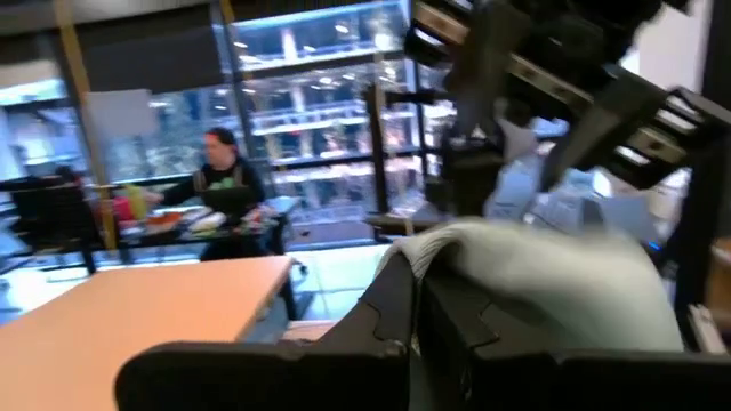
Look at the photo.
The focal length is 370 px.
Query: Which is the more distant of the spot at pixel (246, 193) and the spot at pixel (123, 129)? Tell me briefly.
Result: The spot at pixel (123, 129), I'd say.
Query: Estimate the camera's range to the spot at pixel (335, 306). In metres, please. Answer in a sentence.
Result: It's 2.50 m away.
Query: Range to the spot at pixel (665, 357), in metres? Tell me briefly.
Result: 0.03 m.
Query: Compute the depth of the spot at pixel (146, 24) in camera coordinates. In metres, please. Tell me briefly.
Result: 3.16 m, roughly.
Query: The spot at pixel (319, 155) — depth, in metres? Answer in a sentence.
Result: The spot at pixel (319, 155) sits about 3.47 m away.
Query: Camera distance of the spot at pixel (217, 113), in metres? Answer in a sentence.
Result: It's about 3.37 m away.
